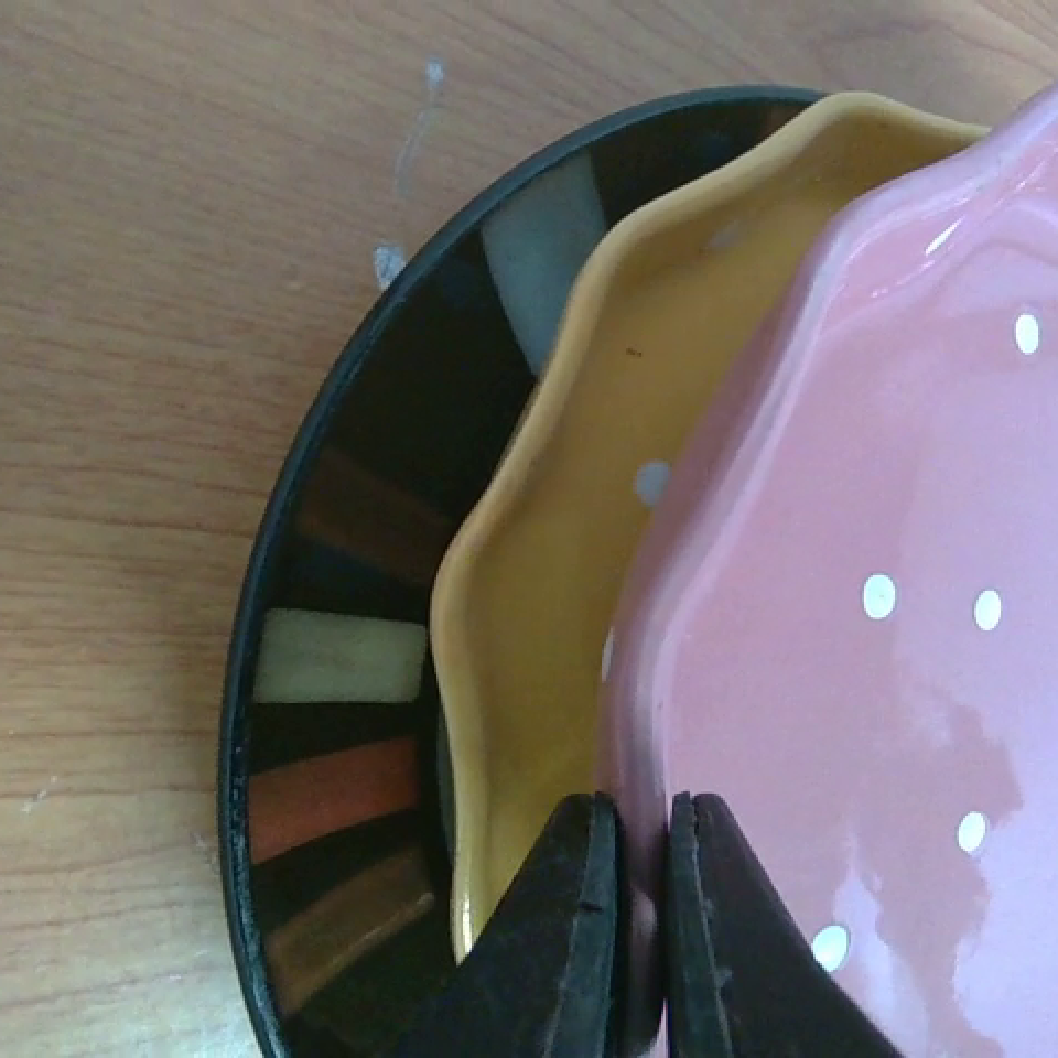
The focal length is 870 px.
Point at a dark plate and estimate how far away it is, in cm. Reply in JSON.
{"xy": [336, 860], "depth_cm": 11.6}
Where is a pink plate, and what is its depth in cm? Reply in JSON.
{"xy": [981, 611], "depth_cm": 14.1}
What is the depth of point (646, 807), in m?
0.082
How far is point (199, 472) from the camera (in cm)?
12.5
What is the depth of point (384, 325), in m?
0.112
